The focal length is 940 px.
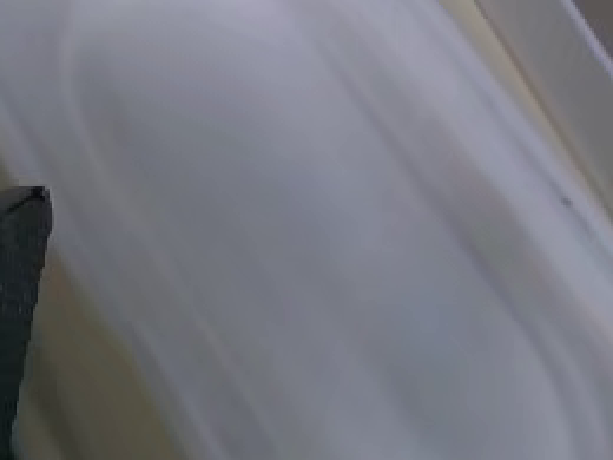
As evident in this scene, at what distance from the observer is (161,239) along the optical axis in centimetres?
15.3

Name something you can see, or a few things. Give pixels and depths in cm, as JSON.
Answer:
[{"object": "white box", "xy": [307, 277], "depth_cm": 16.3}]

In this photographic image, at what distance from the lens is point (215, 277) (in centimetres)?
15.5

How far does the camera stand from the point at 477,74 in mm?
196

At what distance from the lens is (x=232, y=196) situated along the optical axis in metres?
0.164

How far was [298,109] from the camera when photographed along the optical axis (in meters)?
0.177

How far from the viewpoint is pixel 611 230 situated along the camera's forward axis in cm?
19.2

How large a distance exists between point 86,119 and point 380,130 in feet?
0.190

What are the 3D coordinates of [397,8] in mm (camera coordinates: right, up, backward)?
(19, 47, -195)

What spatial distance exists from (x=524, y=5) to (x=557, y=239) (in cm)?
5.1

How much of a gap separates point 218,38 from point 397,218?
0.048m

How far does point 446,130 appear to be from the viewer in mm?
187

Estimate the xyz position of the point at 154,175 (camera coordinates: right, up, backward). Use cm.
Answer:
(-2.6, 0.9, -15.8)

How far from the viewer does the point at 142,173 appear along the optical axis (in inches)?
6.19

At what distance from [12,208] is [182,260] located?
61mm
